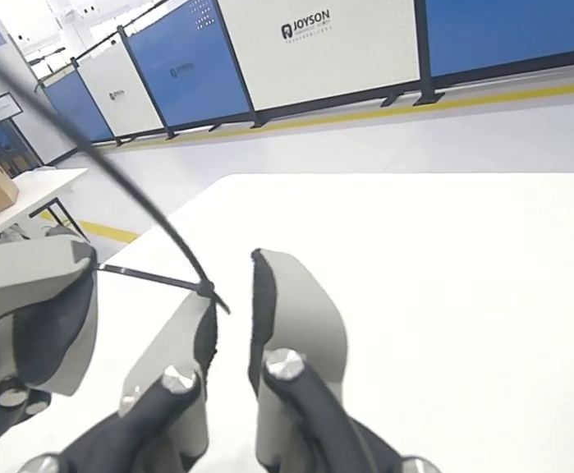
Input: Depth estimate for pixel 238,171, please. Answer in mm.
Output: ~2300 millimeters
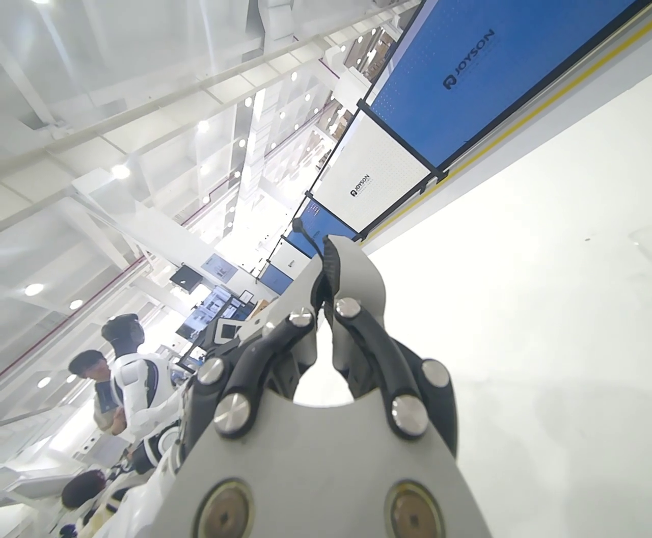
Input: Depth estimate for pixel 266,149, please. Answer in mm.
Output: ~7595 millimeters
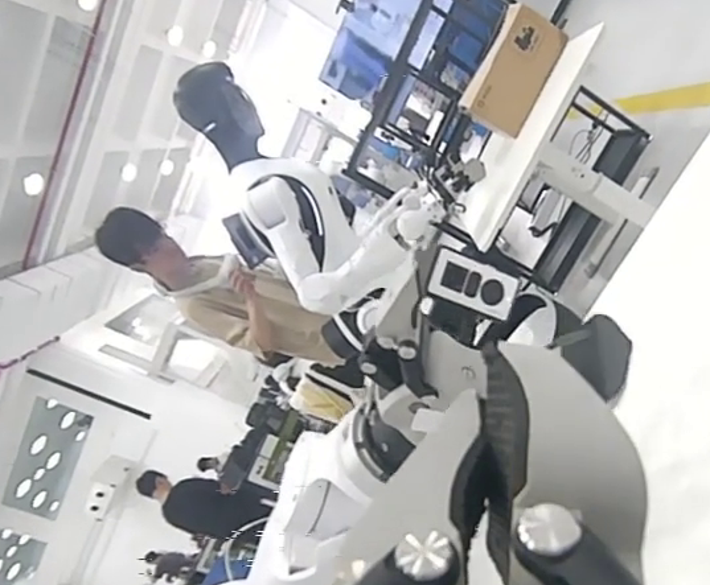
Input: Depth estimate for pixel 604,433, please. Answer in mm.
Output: ~94 millimeters
